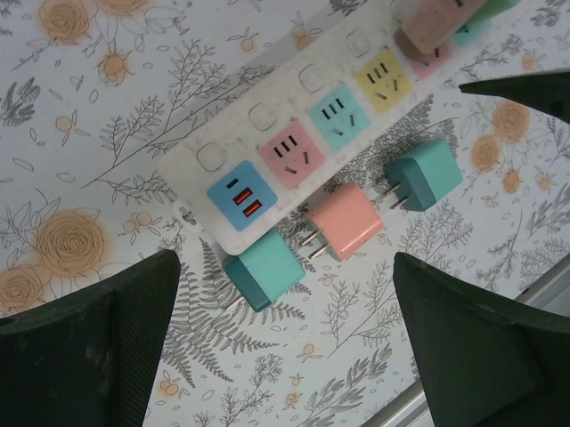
Could you estimate how far the teal plug seen at (422, 177) is from the fingertips of the gripper?
158 mm
how much do we shift the wrist sideways to center the fingers on the white power strip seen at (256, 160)
left by 19 mm
Along the gripper's forward direction, how far do the fingertips have left to the white power strip?
88 mm
